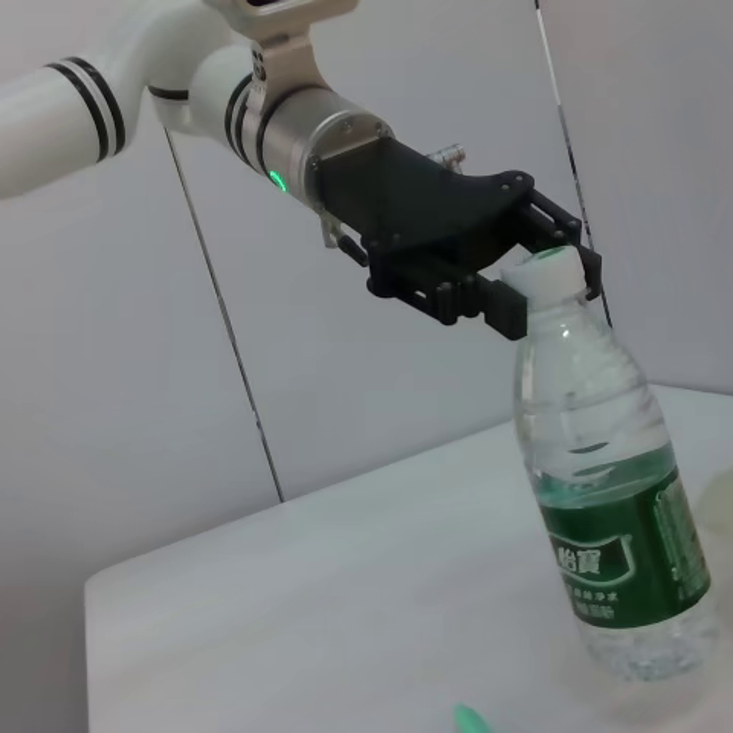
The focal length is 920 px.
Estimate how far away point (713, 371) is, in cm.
92.7
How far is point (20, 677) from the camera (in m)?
0.880
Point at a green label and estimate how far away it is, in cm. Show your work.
Position in the image: (629, 553)
Edge pixels: (562, 575), (697, 535)
Size in the image = √((697 − 562)² + (575 − 535)²) = 141 px
Real size ≈ 6.1 cm
Distance = focal length × real size ÷ size in the image = 920 × 6.1 ÷ 141 = 39.8 cm
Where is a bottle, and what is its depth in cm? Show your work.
Position in the image: (591, 434)
Edge pixels: (539, 255), (665, 677)
Size in the image = √((665 − 539)² + (677 − 255)²) = 440 px
Real size ≈ 19.0 cm
Distance = focal length × real size ÷ size in the image = 920 × 19.0 ÷ 440 = 39.7 cm
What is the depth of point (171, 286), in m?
0.897
